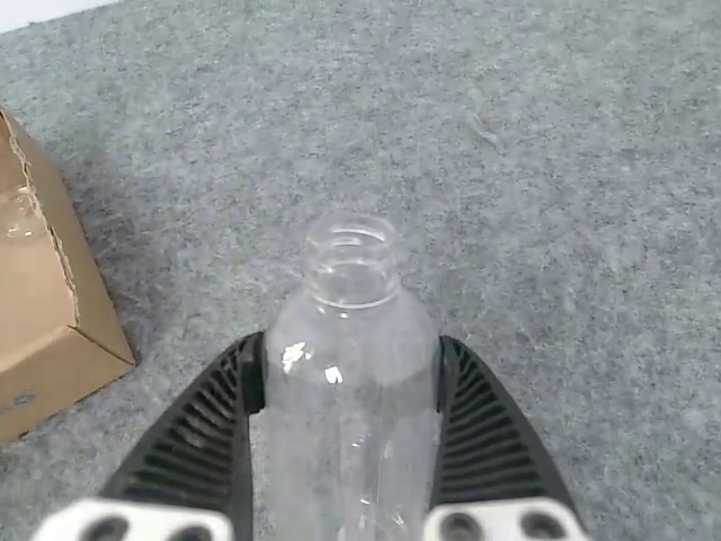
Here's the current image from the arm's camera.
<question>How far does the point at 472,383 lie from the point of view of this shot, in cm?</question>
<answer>Roughly 11.4cm from the viewpoint.</answer>
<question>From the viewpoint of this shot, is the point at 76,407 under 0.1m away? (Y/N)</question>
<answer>N</answer>
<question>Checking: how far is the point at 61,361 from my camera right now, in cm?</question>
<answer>I'd estimate 21.6cm.</answer>
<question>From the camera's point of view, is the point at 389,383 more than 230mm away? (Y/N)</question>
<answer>N</answer>
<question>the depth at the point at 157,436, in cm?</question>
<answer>Depth: 9.3cm.</answer>
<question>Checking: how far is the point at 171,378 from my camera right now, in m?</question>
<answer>It's roughly 0.250m from the lens.</answer>
